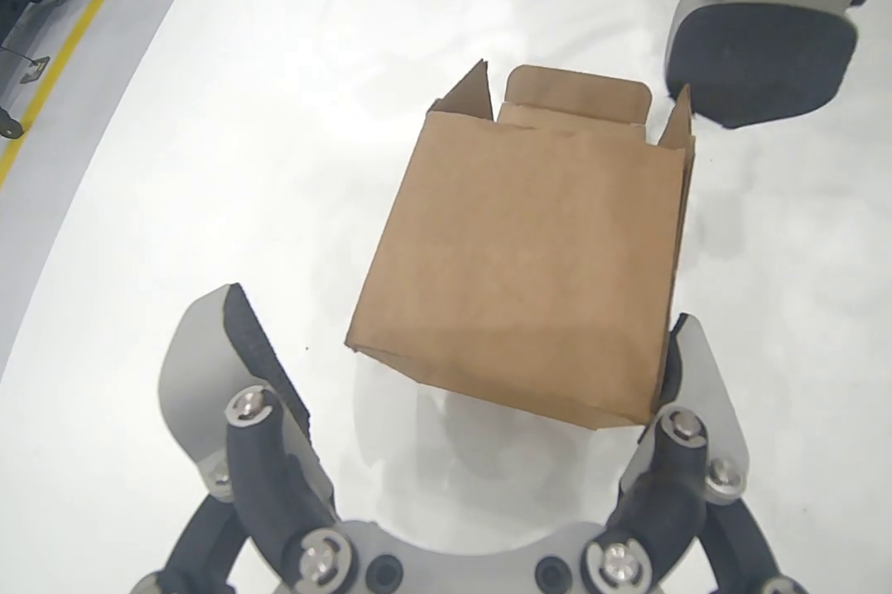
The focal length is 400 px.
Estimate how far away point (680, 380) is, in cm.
9.5
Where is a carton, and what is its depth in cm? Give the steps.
Pixel: (528, 266)
Edges: (396, 196), (675, 272)
Apparent size = sqrt((675 - 396)^2 + (272 - 196)^2) = 289 px
Real size: about 7.9 cm
Depth = focal length * real size / apparent size = 400 * 7.9 / 289 = 10.9 cm
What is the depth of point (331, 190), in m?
0.221
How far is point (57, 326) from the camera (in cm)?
21.4
